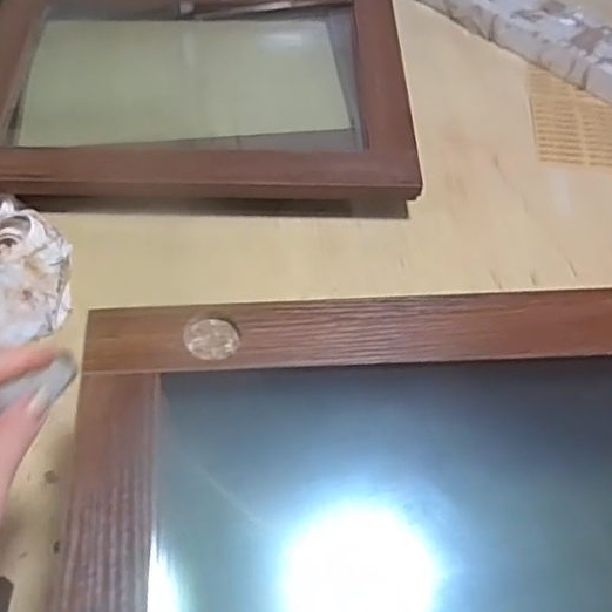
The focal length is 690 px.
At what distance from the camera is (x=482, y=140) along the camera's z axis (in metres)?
0.76

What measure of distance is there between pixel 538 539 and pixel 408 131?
1.233 ft

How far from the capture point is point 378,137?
0.69 metres

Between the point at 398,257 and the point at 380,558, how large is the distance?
0.27 m

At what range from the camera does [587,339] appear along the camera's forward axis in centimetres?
44.9

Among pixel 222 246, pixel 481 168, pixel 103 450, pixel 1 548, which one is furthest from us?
pixel 481 168

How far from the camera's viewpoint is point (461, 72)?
0.80 m

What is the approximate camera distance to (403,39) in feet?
2.72

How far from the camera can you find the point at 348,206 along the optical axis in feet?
2.34

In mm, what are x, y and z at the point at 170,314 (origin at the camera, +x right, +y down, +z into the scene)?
(-85, 5, 426)

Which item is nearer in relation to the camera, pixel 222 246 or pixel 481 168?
pixel 222 246

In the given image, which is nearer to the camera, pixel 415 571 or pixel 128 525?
pixel 128 525

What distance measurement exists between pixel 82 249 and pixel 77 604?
399 mm

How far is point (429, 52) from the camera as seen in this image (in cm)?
82.2

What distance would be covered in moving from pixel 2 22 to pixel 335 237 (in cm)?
47.3

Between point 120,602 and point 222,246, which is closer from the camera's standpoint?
point 120,602

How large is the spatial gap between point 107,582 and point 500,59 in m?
0.74

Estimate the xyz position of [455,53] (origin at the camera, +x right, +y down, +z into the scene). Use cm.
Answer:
(18.0, -30.9, 83.4)

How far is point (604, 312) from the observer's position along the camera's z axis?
1.491 feet

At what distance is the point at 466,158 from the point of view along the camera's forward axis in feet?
2.46

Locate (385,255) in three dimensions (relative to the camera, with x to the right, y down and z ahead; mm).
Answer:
(75, -52, 687)

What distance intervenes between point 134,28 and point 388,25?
314mm

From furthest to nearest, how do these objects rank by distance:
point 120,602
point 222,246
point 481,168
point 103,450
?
point 481,168 > point 222,246 > point 103,450 > point 120,602
